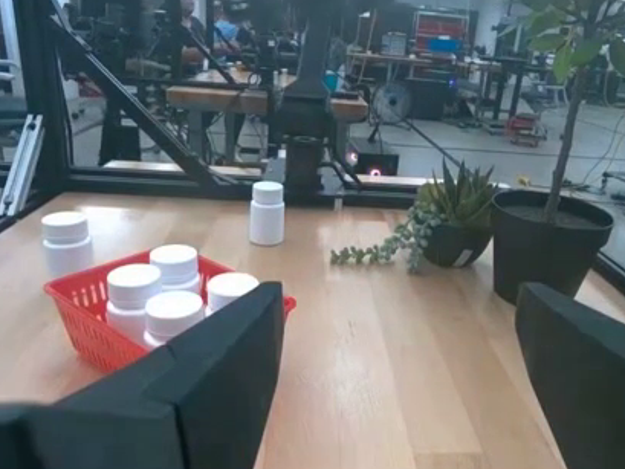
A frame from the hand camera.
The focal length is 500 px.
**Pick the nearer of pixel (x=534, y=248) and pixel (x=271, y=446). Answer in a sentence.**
That would be pixel (x=271, y=446).

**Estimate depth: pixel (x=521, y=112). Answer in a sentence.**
The depth is 175.5 inches.

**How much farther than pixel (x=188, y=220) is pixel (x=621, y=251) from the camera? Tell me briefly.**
Around 85.3 inches, I think.

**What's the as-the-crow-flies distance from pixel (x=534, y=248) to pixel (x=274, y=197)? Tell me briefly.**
Best guess: 11.4 inches.

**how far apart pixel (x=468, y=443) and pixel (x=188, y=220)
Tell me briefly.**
Somewhere around 18.0 inches.

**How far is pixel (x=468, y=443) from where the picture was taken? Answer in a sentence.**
It's roughly 12.4 inches from the lens.

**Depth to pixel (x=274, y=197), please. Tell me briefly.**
About 22.8 inches from the camera.

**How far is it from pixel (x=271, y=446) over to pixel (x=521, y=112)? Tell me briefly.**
188.0 inches or so.

